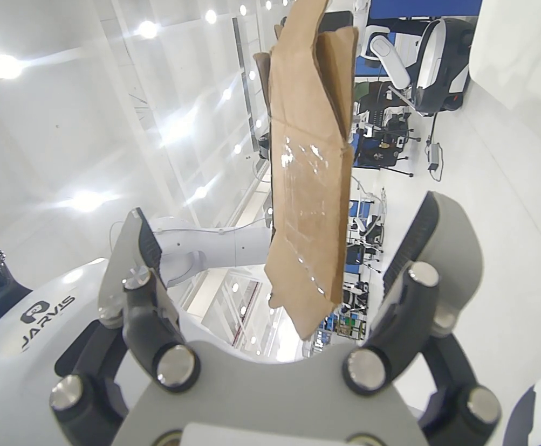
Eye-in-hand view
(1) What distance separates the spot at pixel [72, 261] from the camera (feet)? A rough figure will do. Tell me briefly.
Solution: Somewhere near 12 feet.
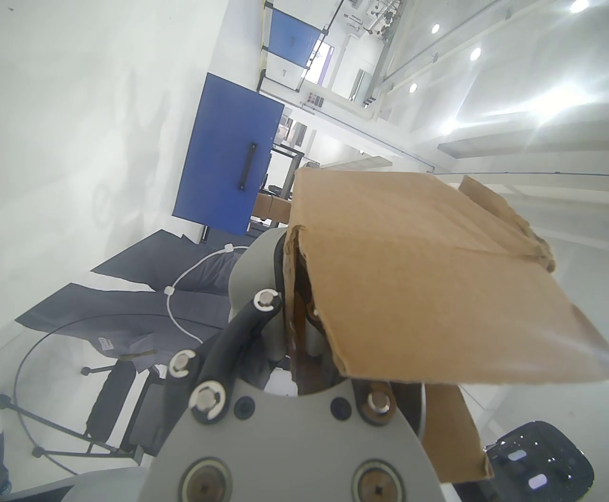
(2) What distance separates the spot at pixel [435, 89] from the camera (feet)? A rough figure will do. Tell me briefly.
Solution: Somewhere near 17 feet.
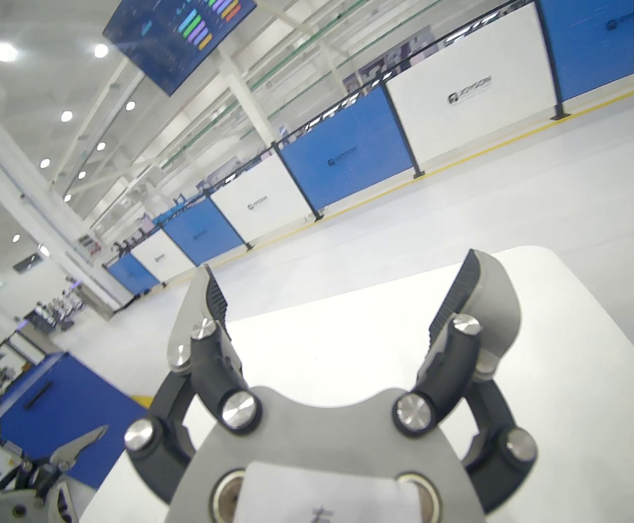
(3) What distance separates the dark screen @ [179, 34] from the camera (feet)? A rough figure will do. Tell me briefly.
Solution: Somewhere near 8 feet.
